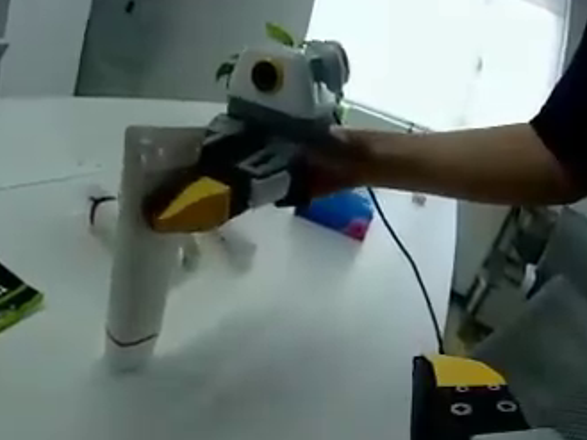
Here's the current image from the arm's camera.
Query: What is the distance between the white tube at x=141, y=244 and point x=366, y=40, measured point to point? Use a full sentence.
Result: Point x=366, y=40 lies at a distance from the white tube at x=141, y=244 of about 2.545 metres.
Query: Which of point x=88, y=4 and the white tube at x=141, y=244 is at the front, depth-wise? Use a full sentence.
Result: Of point x=88, y=4 and the white tube at x=141, y=244, nearest the camera position is the white tube at x=141, y=244.
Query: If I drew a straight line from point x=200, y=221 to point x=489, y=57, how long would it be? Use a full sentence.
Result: Point x=200, y=221 and point x=489, y=57 sit about 2.513 metres from each other.
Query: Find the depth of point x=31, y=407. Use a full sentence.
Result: In camera coordinates, point x=31, y=407 has a depth of 0.183 metres.
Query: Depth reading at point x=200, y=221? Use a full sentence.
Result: Relative to the camera, point x=200, y=221 sits at a depth of 0.211 metres.
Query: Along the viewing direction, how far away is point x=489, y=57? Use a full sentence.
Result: The distance between the lens and point x=489, y=57 is 2.055 metres.
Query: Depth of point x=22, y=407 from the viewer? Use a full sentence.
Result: The distance from the camera to point x=22, y=407 is 0.179 metres.
